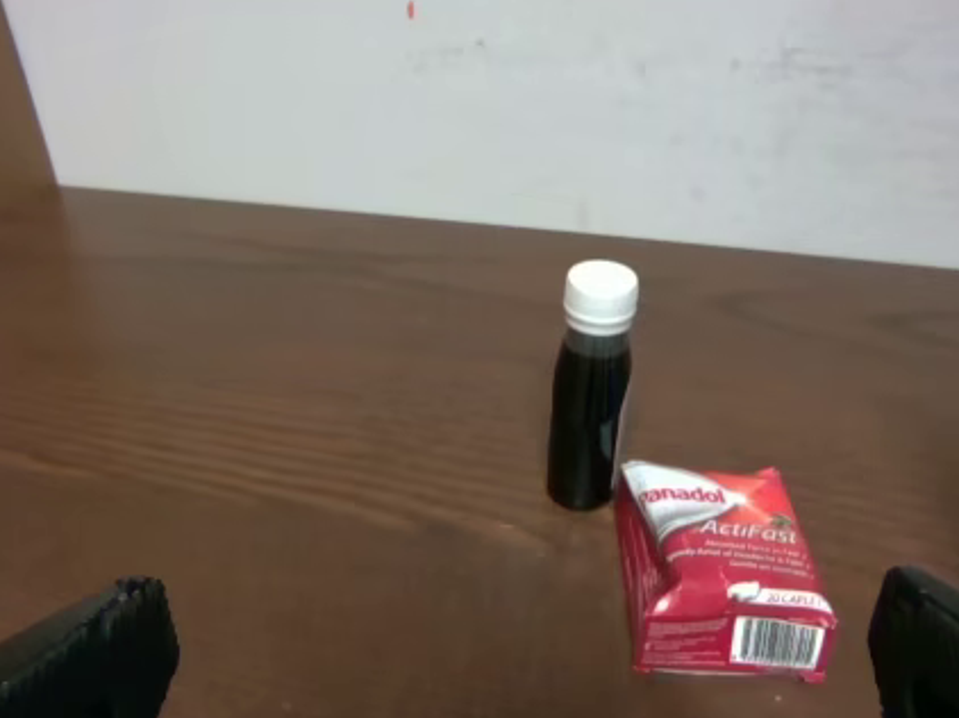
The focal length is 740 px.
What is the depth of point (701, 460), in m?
0.379
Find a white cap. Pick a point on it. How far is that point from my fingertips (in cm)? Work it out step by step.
Where the fingertips would meet: at (498, 611), depth ≈ 9.5 cm
White cap: at (598, 278), depth ≈ 30.2 cm
Ahead = object depth − fingertip depth = 30.2 − 9.5 = 20.7 cm
Right of the fingertips ≈ 3.9 cm
Down from the fingertips ≈ -6.3 cm
Distance = √(ahead² + right² + down²) = √(20.7² + 3.9² + (-6.3)²) = 22.0 cm
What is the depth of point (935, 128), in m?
0.522
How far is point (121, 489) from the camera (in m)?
0.352
